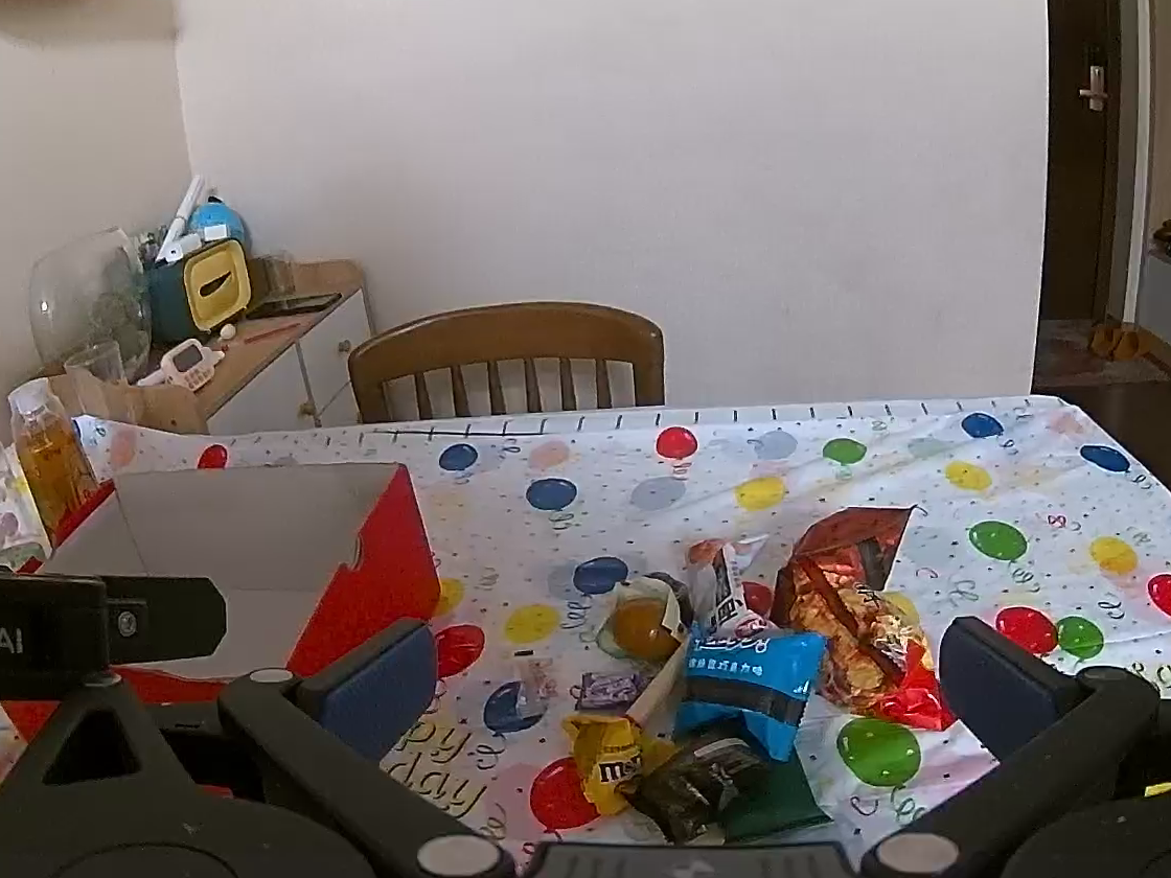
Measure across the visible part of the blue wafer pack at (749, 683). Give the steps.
Real size ≈ 6.5 cm
Endpoints: (685, 667), (806, 699)
Size in the image = sqrt((806 - 685)^2 + (699 - 667)^2) = 125 px
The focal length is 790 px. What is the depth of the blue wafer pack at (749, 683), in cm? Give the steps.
Depth = focal length * real size / size in the image = 790 * 6.5 / 125 = 41.1 cm
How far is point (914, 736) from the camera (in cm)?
39.1
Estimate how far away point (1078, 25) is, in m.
2.492
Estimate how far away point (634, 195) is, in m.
1.289
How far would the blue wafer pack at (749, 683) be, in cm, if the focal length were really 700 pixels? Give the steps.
Depth = focal length * real size / size in the image = 700 * 6.5 / 125 = 36.4 cm
